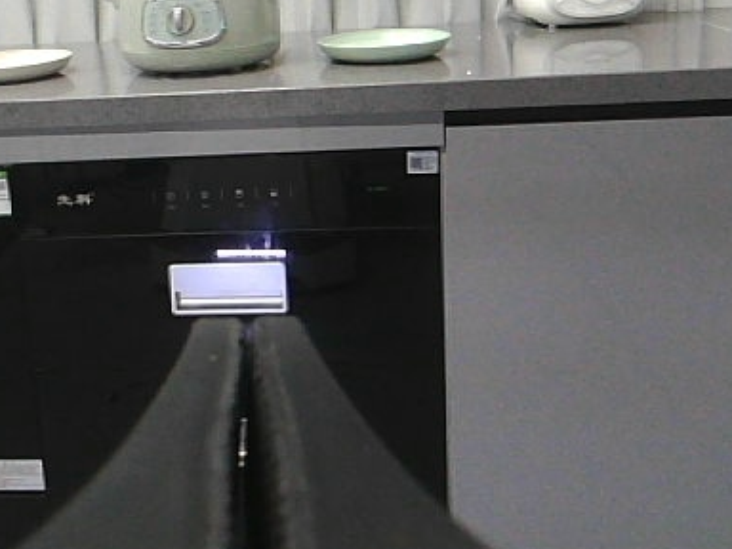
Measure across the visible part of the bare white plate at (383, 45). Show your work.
True span ≈ 17.9 cm
Edges: (319, 45), (445, 45)
Span in pixels = 445 - 319 = 126 px
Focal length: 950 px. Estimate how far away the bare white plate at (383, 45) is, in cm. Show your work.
Depth = focal length · true span / span in pixels = 950 · 17.9 / 126 = 135.0 cm
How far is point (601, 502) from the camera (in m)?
1.34
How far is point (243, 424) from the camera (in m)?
0.10
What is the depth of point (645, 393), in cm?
128.8
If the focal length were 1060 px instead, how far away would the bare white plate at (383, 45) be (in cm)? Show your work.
Depth = focal length · true span / span in pixels = 1060 · 17.9 / 126 = 150.6 cm
